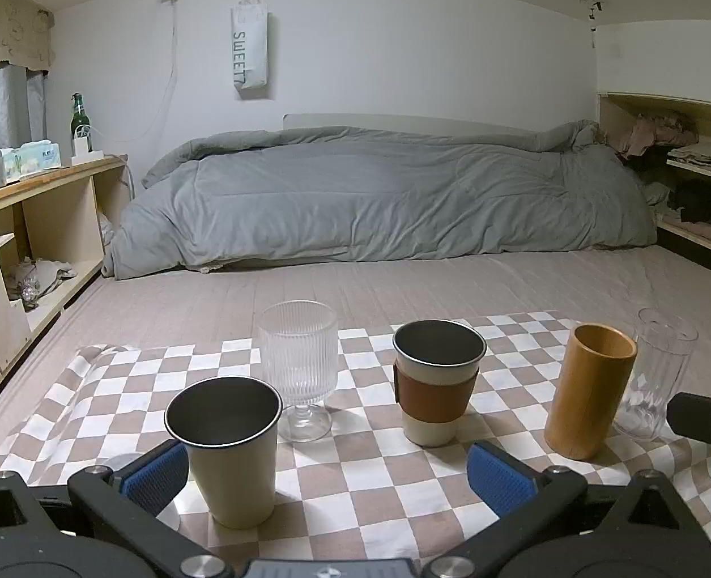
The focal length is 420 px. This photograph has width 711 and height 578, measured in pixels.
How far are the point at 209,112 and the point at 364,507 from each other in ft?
4.46

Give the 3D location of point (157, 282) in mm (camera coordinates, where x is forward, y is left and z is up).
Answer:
(971, 486, 26)

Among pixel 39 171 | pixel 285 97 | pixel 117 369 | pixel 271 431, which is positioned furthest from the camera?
pixel 285 97

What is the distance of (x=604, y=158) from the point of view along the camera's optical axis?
146.0 centimetres

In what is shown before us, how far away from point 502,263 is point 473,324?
597 mm

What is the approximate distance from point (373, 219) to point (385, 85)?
1.982 feet

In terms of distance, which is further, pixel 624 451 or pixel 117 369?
pixel 117 369

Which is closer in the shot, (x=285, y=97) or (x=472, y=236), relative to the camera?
(x=472, y=236)

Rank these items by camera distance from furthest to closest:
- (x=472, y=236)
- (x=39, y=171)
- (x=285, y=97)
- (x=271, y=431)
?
1. (x=285, y=97)
2. (x=472, y=236)
3. (x=39, y=171)
4. (x=271, y=431)

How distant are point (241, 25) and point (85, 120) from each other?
60.7cm

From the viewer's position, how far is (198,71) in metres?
1.24

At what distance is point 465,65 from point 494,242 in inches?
29.32

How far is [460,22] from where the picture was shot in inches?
53.66

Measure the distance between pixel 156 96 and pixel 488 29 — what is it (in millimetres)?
1252

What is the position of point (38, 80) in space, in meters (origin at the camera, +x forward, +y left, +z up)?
(1.045, 1.073, 0.786)

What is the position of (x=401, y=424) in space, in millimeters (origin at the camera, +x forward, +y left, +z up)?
(417, -48, -137)

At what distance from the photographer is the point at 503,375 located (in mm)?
498

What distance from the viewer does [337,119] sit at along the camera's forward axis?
1405mm

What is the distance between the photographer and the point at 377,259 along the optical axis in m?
1.18

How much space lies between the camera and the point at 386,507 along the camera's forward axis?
1.029 feet

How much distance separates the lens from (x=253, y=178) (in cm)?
114.0

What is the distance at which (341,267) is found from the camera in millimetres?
1120

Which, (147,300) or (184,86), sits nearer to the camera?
(147,300)
